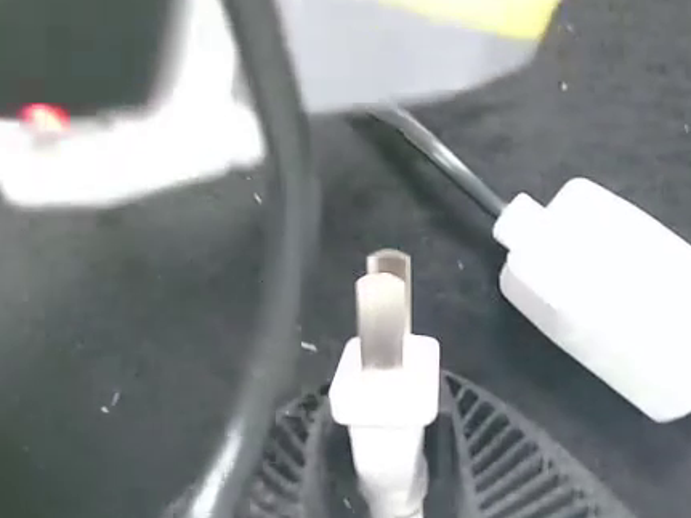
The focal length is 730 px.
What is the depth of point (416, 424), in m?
0.108
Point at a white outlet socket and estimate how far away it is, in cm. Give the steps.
Position in the image: (632, 300)
Edge pixels: (569, 355), (663, 225)
Size in the image = sqrt((663 - 569)^2 + (355 - 225)^2) = 160 px
Physical size ≈ 3.3 cm
Distance = focal length * physical size / size in the image = 730 * 3.3 / 160 = 15.1 cm
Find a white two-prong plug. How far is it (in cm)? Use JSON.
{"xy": [379, 388], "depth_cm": 10.8}
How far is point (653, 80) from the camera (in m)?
0.185
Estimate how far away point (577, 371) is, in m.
0.160
